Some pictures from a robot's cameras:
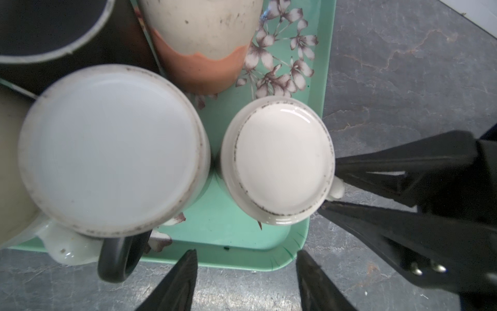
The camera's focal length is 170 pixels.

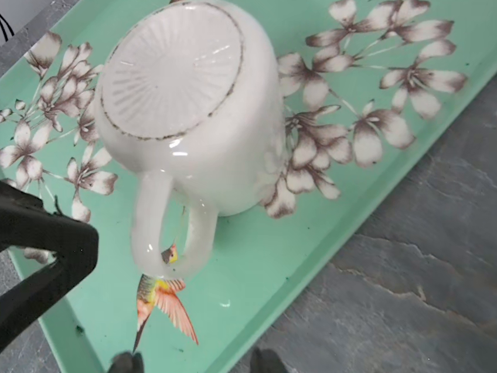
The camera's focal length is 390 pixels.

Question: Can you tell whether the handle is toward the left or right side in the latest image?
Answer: left

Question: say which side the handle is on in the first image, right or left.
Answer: left

